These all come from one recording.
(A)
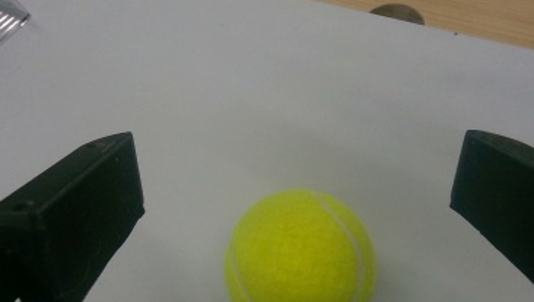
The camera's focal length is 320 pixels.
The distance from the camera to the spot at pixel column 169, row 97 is 247 mm.
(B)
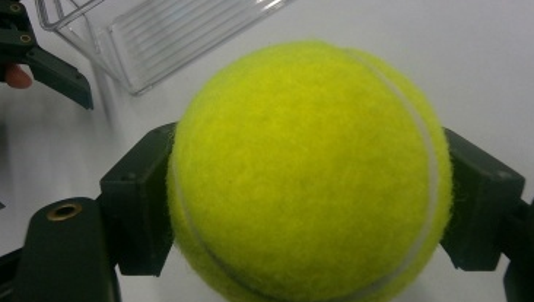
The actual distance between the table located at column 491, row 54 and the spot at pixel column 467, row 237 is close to 148 mm.
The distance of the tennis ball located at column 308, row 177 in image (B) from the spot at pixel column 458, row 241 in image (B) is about 45 mm.
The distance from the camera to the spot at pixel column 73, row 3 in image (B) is 231 mm.
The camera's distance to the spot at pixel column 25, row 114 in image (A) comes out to 268 mm.
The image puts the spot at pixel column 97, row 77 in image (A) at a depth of 272 mm.
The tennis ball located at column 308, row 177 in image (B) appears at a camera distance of 63 mm.
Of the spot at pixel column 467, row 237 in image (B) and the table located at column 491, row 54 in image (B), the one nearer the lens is the spot at pixel column 467, row 237 in image (B).
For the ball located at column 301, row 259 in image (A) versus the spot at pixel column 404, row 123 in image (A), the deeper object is the spot at pixel column 404, row 123 in image (A).
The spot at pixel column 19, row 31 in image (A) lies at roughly 324 mm from the camera.
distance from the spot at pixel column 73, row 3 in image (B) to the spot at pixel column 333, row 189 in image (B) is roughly 255 mm
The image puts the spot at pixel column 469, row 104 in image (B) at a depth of 167 mm.
